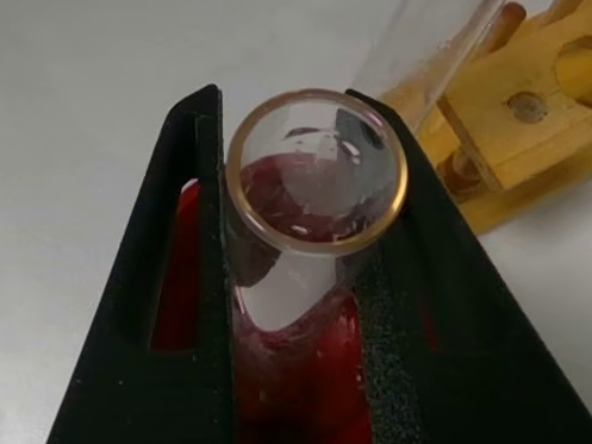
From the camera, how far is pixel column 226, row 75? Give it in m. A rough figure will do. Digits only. 0.30
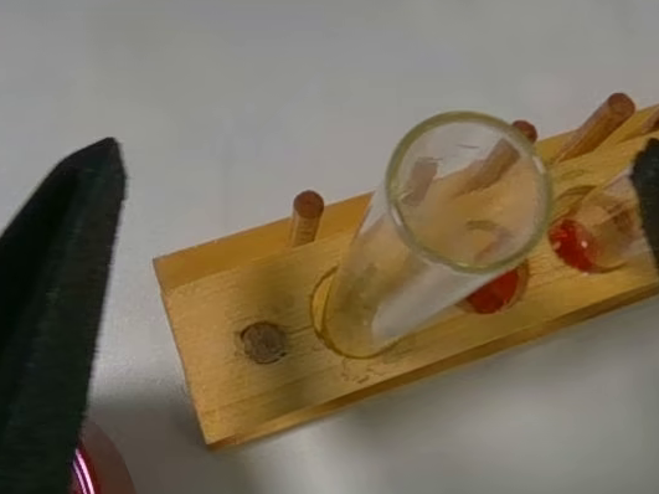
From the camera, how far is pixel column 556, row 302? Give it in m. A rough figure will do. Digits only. 0.18
